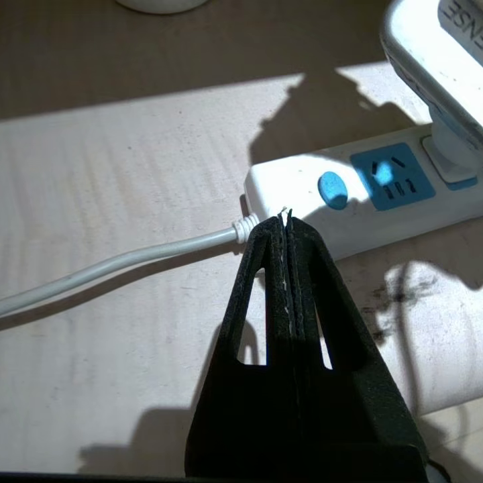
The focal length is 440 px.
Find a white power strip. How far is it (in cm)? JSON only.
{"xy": [367, 188], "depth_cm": 21.1}
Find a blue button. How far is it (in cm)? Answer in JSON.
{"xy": [332, 186], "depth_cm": 20.5}
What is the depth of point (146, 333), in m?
0.22
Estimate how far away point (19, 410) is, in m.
0.20
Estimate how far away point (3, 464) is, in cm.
19.6
